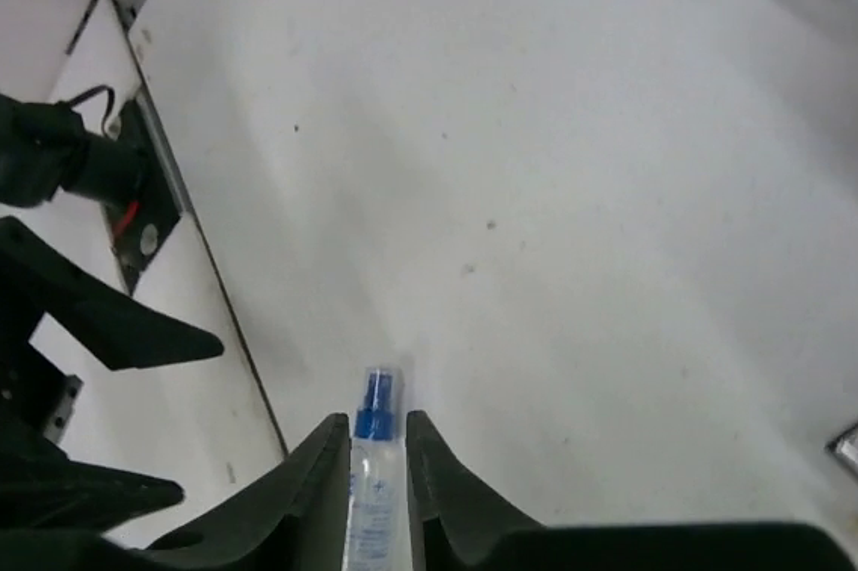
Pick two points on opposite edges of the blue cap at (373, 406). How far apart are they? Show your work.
True size: about 4.0 cm
Opposite edges: (373, 369), (373, 440)
Apparent size = 440 - 369 = 71 px
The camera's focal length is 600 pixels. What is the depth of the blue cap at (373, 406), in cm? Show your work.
Distance from the camera = focal length * true size / apparent size = 600 * 4.0 / 71 = 33.8 cm
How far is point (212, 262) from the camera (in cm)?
49.9
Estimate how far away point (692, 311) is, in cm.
25.1
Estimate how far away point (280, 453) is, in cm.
41.3
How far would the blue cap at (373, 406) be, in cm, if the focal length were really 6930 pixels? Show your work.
Distance from the camera = focal length * true size / apparent size = 6930 * 4.0 / 71 = 390.4 cm
